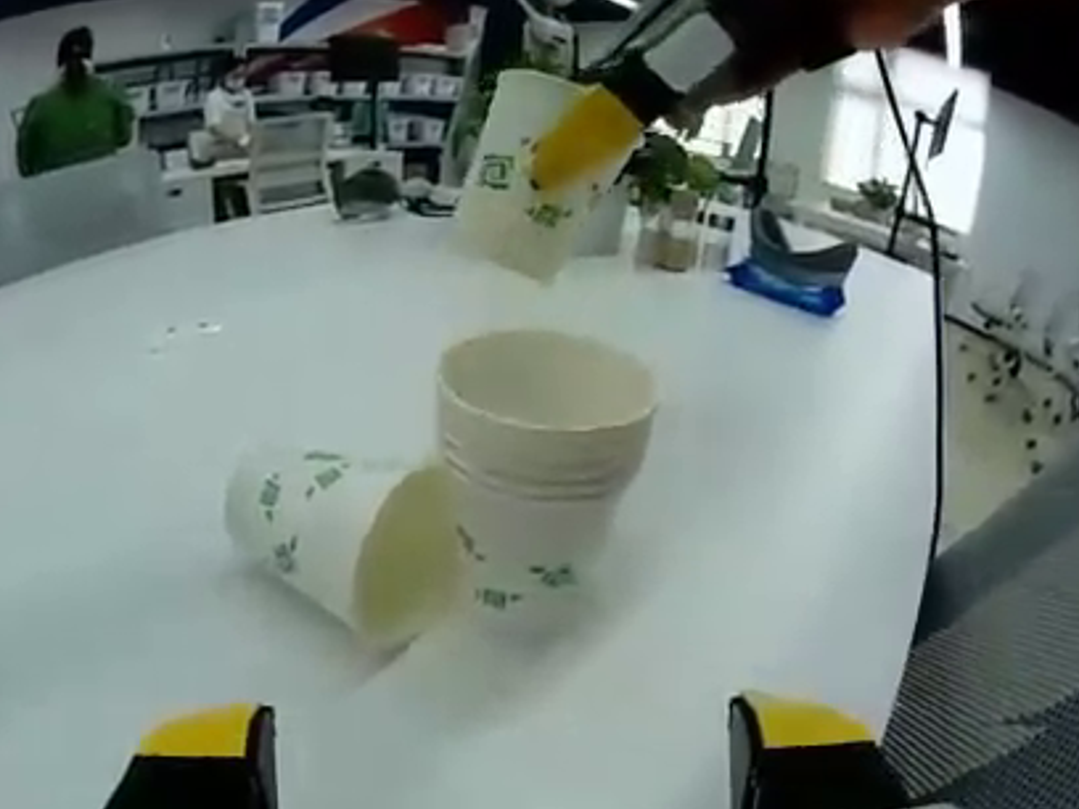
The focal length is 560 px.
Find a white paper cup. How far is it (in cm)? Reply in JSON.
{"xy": [353, 530], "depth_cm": 18.9}
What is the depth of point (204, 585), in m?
0.229
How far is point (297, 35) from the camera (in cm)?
412.5
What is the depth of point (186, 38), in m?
3.431
